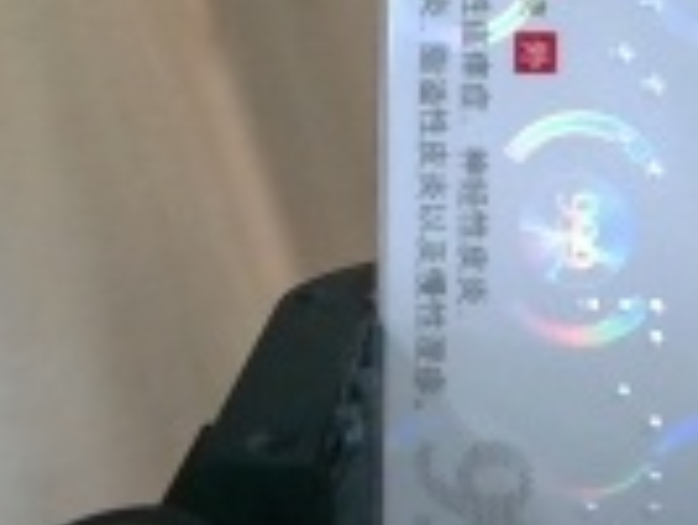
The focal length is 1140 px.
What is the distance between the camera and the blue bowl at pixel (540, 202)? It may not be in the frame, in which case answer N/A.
N/A
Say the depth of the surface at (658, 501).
Roughly 3.3 in from the viewpoint.
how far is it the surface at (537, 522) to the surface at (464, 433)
approx 0.3 in
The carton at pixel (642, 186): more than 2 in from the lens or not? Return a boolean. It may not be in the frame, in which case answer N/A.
True
